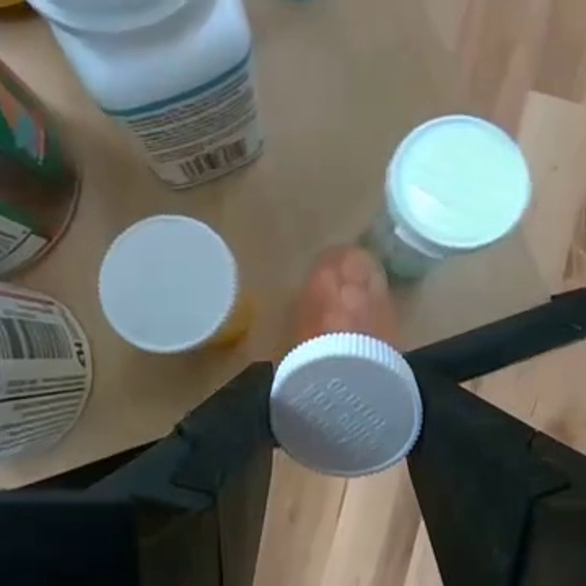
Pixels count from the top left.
Does the white cap at (344, 397) measure less than 4 cm in width? Format: JSON
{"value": true}
Toward which side of the frame must the bottle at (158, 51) be moved to get to the white cap at (344, 397)? Say left or right. Format: JSON
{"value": "right"}
Which vertical direction in the frame gets the white cap at (344, 397) over to the bottle? Format: JSON
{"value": "up"}
